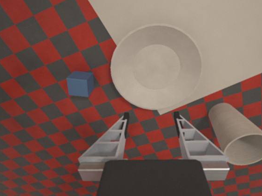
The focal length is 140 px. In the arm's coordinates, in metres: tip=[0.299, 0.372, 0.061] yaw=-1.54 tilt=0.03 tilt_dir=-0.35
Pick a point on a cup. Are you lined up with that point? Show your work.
Cup: pixel (236, 129)
Where the gripper would land: (149, 71)
Error right in the image ≈ 0.132 m
Error up in the image ≈ -0.071 m
Image right, in the arm's axes = (cos(yaw), sin(yaw)) = (cos(-1.54), sin(-1.54)) = (0.031, -1.000)
Image up, in the arm's axes = (-sin(yaw), cos(yaw)) = (1.000, 0.031)
Move = error right × image right + error up × image up = 0.132 × (0.031, -1.000) + (-0.071) × (1.000, 0.031) = (-0.067, -0.134) m
New position = tip + move = (0.299, 0.372) + (-0.067, -0.134) = (0.232, 0.238) m
Length of the move = √((-0.067)² + (-0.134)²) = 0.150 m
Lined up (within 0.02 m)? 0.150 ≥ 0.02, so no
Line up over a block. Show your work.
Block: pixel (80, 83)
Where the gripper would land: (149, 71)
Error right in the image ≈ -0.114 m
Error up in the image ≈ -0.007 m
Image right, in the arm's axes = (cos(yaw), sin(yaw)) = (cos(-1.54), sin(-1.54)) = (0.031, -1.000)
Image up, in the arm's axes = (-sin(yaw), cos(yaw)) = (1.000, 0.031)
Move = error right × image right + error up × image up = -0.114 × (0.031, -1.000) + (-0.007) × (1.000, 0.031) = (-0.011, 0.114) m
New position = tip + move = (0.299, 0.372) + (-0.011, 0.114) = (0.288, 0.486) m
Length of the move = √((-0.011)² + 0.114²) = 0.115 m
Lined up already (within 0.02 m)? 0.115 ≥ 0.02, so no
